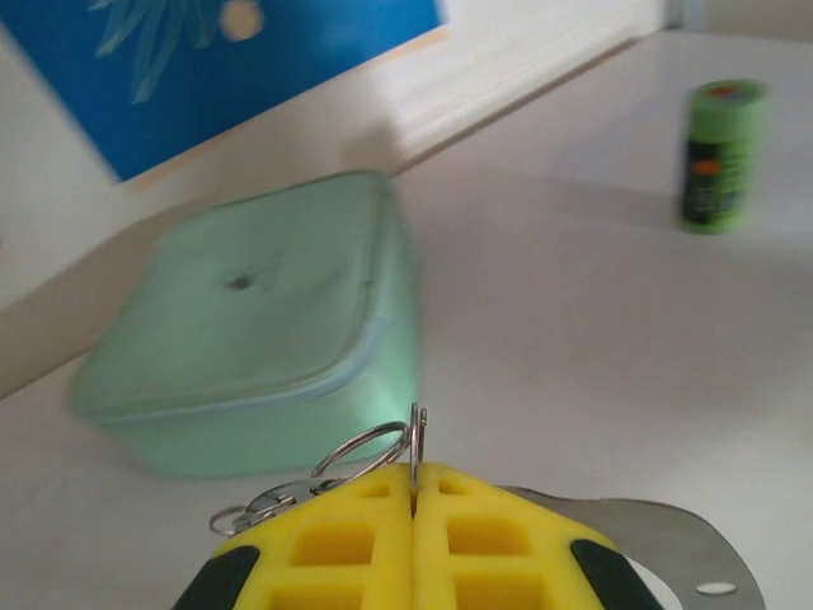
> Please tell me how long the green cylinder seen at (727, 108) is.
Options: 2.3 in | 4.4 in
4.4 in
